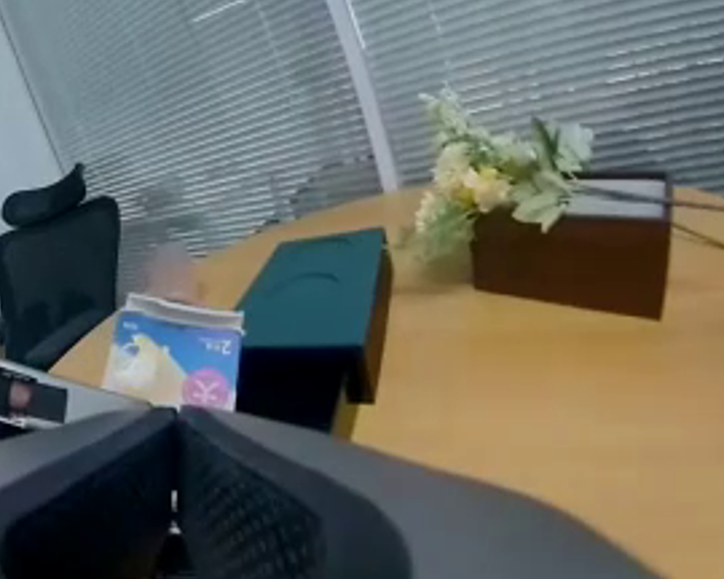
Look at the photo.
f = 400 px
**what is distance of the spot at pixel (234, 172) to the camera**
Roughly 0.980 meters from the viewpoint.

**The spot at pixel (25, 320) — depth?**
Maybe 0.903 meters.

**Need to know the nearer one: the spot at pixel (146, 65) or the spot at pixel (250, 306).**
I'd say the spot at pixel (250, 306).

